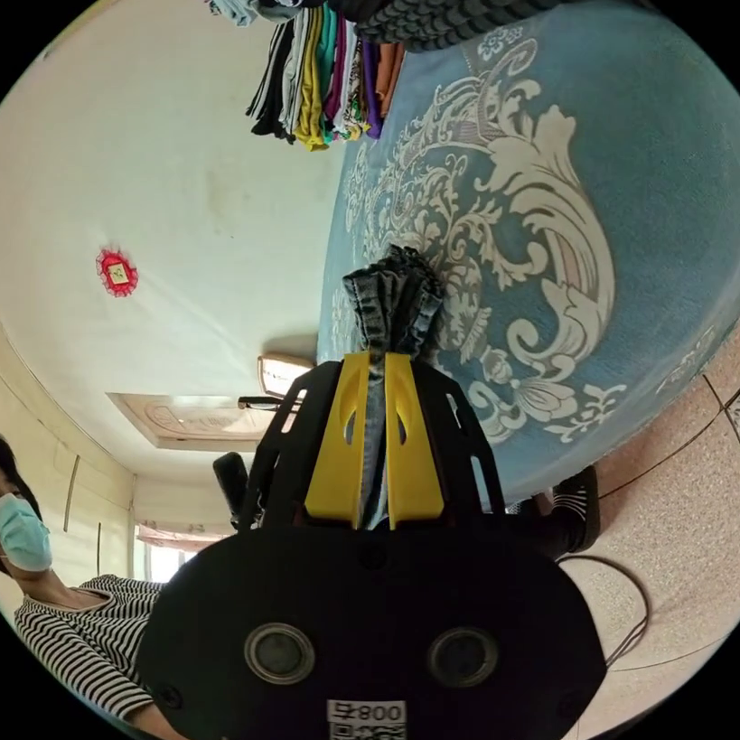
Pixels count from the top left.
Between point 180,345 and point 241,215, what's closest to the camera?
point 241,215
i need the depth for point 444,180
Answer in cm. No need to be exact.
18 cm
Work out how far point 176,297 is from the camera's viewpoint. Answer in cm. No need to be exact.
101 cm
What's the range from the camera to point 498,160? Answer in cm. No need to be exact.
11 cm
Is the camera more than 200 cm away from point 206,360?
nope
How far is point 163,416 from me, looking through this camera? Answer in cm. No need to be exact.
187 cm
